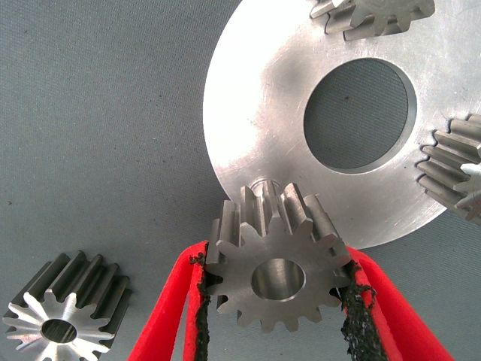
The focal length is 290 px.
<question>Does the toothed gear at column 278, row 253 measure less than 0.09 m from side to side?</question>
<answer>Yes.</answer>
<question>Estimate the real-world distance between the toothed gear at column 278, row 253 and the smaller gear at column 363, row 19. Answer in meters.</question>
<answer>0.078 m.</answer>
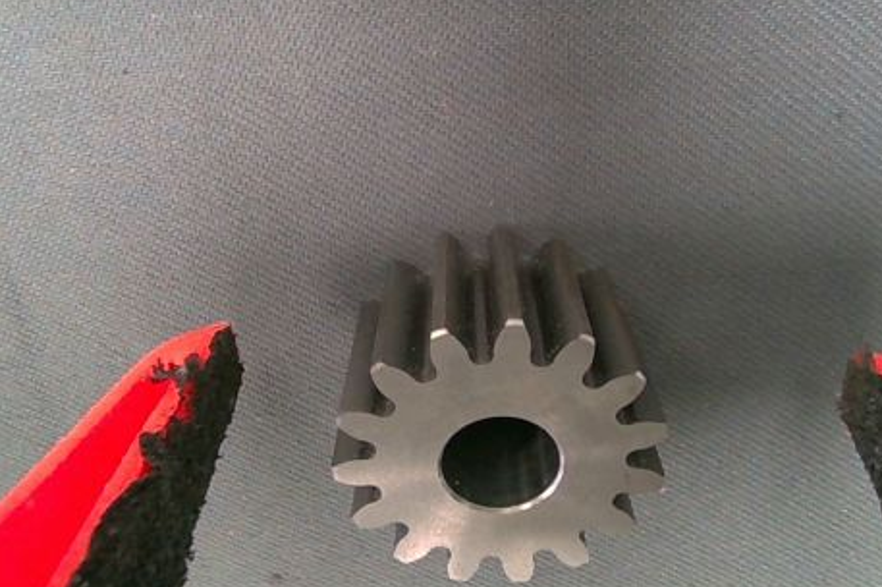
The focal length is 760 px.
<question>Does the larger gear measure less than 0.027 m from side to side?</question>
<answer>No.</answer>
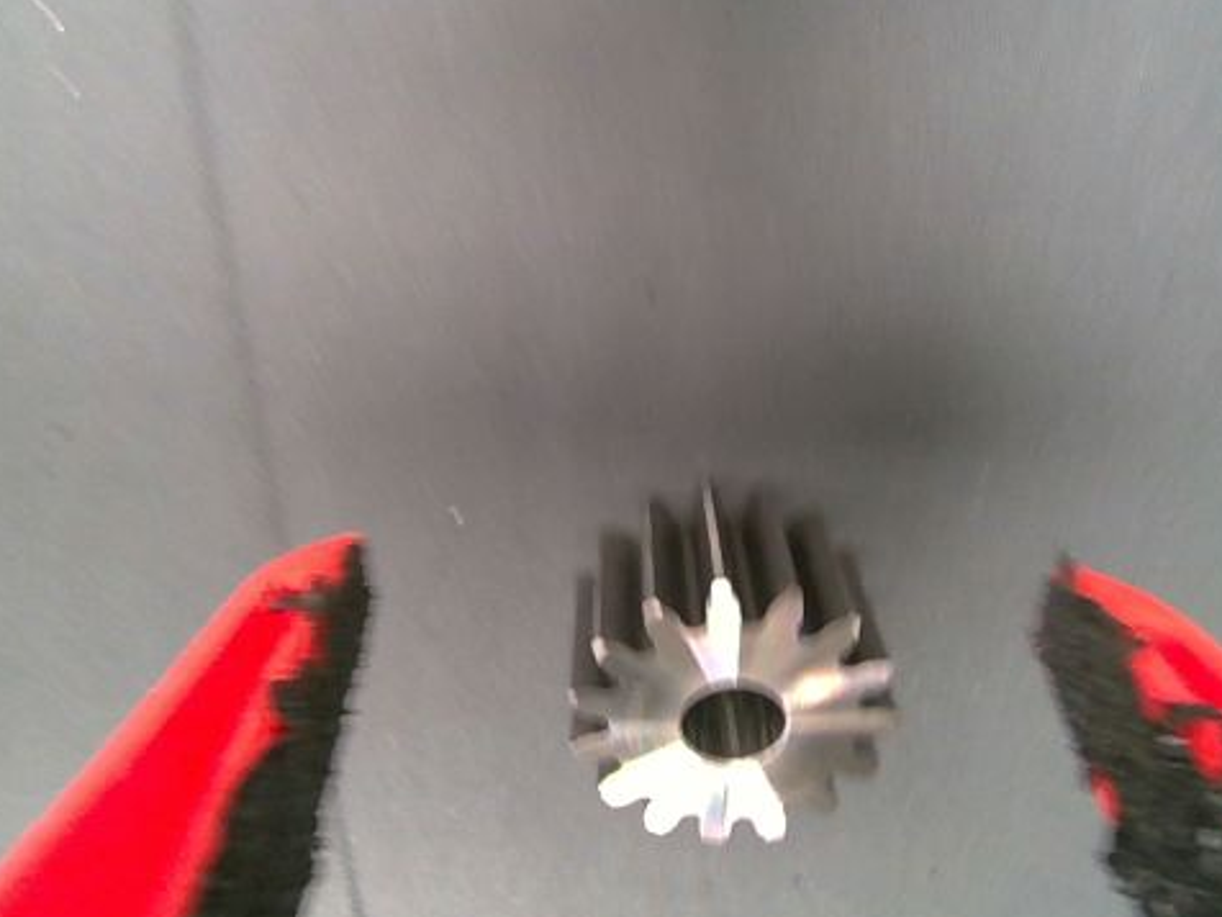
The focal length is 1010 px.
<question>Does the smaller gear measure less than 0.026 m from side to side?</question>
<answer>No.</answer>
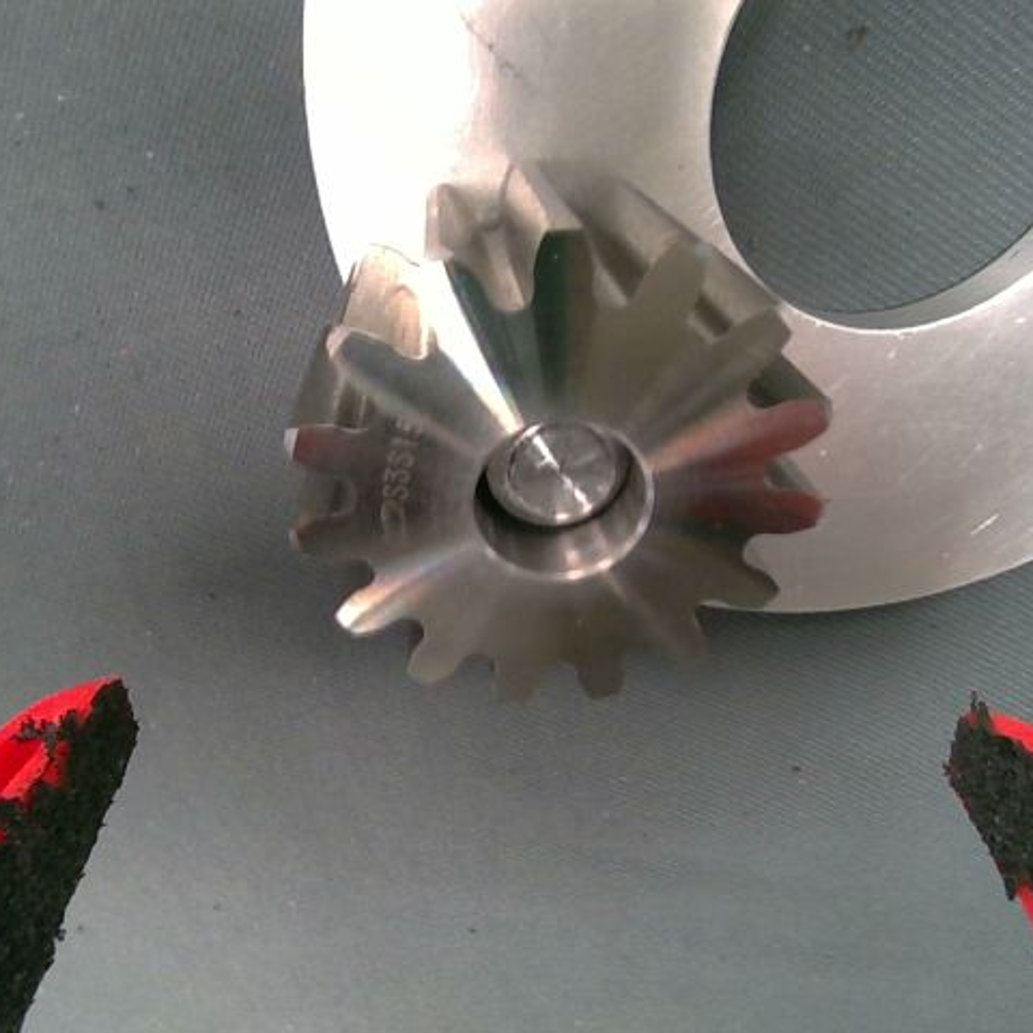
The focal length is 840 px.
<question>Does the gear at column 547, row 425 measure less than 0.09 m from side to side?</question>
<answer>Yes.</answer>
